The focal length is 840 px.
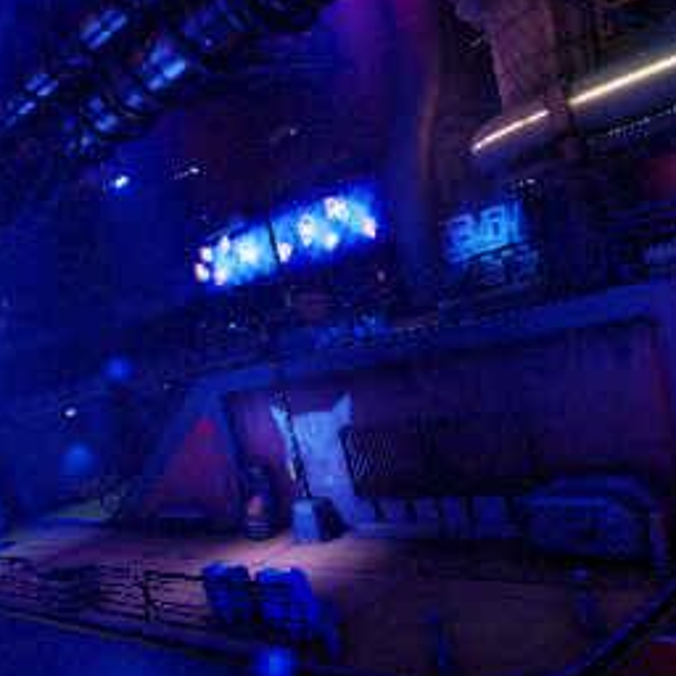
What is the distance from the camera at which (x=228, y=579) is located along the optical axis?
1587 cm

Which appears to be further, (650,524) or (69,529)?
(69,529)

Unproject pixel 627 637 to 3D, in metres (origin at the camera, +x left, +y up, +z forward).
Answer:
(-4.26, -4.57, 13.02)

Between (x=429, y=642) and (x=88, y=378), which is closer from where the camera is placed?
(x=429, y=642)

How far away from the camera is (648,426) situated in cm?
1661

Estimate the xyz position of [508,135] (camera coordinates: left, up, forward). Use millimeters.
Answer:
(-3895, 4645, 23117)

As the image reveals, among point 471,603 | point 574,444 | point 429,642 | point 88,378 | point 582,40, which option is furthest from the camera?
point 88,378

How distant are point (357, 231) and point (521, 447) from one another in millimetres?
19746

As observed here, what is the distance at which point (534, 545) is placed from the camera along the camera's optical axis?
16.6m

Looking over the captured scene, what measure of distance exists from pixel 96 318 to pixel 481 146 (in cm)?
2145

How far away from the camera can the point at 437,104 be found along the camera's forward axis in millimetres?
35587

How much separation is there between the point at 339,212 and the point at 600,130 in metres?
15.9

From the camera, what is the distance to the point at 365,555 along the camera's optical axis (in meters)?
19.5

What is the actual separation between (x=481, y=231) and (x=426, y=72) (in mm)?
6335

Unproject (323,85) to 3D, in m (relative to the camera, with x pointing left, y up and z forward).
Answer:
(0.94, 9.51, 36.12)

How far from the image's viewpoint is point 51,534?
3101cm

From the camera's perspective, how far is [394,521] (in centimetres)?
2020

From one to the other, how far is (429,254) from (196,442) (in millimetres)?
12788

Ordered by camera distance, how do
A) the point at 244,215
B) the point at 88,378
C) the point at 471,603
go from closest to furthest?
the point at 471,603 → the point at 88,378 → the point at 244,215

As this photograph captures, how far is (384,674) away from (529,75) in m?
16.0

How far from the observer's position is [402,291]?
36354mm

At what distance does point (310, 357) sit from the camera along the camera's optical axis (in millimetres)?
21292
